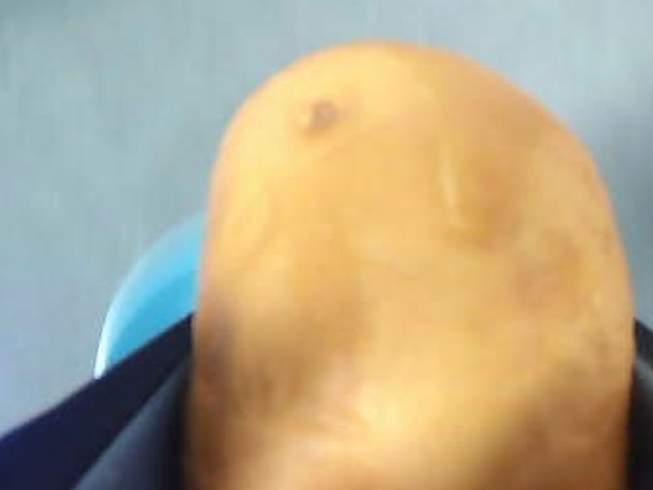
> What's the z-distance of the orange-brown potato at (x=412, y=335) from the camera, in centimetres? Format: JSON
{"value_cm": 8.8}
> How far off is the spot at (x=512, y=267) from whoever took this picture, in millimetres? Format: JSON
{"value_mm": 91}
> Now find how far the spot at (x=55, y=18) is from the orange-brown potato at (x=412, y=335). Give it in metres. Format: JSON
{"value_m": 0.325}
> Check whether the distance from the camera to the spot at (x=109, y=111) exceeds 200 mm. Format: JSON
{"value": true}
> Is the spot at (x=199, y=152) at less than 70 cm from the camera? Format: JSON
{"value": true}
